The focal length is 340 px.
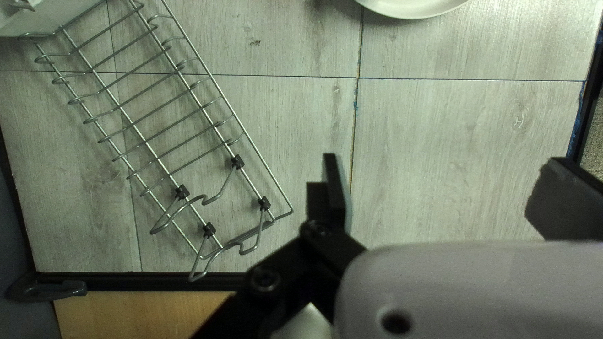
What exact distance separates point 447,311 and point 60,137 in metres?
0.520

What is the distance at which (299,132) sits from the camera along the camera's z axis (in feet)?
1.509

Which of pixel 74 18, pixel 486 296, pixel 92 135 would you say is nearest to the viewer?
pixel 486 296

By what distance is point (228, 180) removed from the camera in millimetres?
473

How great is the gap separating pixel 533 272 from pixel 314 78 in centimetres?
39.2

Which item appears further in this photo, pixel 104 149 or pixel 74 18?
pixel 104 149

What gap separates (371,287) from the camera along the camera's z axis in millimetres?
73

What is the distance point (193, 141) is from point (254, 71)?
0.409 feet

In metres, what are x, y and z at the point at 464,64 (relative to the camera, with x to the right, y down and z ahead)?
(0.215, -0.136, 0.441)

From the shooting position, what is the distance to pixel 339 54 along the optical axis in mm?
431

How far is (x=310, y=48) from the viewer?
1.403ft

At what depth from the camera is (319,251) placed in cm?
9.8

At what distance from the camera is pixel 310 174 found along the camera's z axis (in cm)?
47.9

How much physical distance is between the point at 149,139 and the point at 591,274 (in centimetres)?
46.3

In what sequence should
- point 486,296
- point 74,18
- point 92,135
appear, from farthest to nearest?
1. point 92,135
2. point 74,18
3. point 486,296

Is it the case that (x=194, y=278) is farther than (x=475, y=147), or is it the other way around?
(x=194, y=278)

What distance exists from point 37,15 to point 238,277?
0.401 metres

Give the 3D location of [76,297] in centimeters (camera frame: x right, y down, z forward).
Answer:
(-34.8, 20.0, 52.9)

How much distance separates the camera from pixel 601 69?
44.7cm

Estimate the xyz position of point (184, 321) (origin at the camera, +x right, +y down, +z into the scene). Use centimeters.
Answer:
(-18.5, 24.7, 54.8)

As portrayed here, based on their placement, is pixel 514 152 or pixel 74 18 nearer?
pixel 74 18

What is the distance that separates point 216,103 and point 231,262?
9.46 inches

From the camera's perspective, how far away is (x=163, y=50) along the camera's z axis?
1.371 feet
